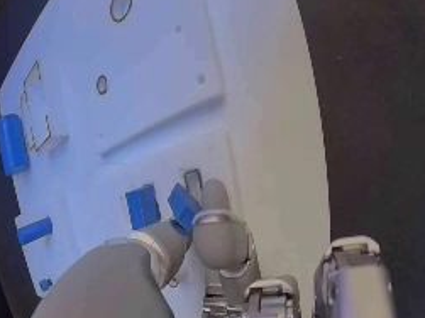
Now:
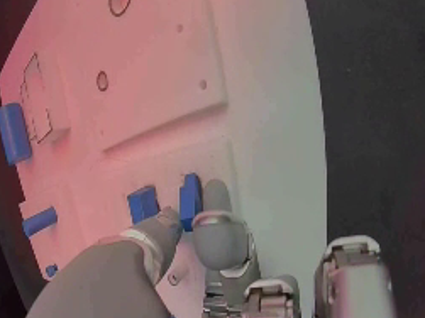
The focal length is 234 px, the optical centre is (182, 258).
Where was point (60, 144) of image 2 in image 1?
[57, 153]
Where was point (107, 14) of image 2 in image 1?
[108, 20]
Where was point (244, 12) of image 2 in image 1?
[239, 11]
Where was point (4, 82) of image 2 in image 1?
[4, 94]
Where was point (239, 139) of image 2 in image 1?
[237, 131]
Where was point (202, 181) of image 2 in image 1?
[201, 178]
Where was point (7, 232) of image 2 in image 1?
[2, 249]
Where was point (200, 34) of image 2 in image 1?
[198, 33]
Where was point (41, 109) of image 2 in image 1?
[40, 115]
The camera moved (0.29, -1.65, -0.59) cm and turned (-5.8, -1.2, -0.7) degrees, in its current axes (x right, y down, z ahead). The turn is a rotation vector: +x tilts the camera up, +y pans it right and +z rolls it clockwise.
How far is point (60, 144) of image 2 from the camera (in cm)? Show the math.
Match in image 1: (57, 153)
Lens distortion: too large to triangulate
Estimated depth ≈ 21.3 cm
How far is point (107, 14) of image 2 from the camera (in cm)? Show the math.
Match in image 1: (108, 20)
Lens distortion: too large to triangulate
Estimated depth ≈ 12.7 cm
